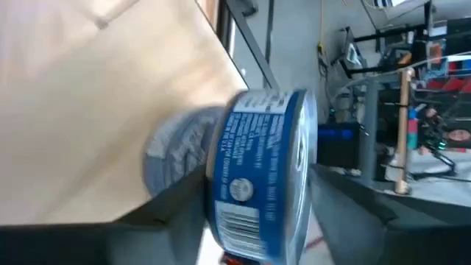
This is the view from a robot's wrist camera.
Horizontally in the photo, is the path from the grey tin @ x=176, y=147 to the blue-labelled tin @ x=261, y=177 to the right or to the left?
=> Right
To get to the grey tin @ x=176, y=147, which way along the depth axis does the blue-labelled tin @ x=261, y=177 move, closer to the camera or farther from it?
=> Farther
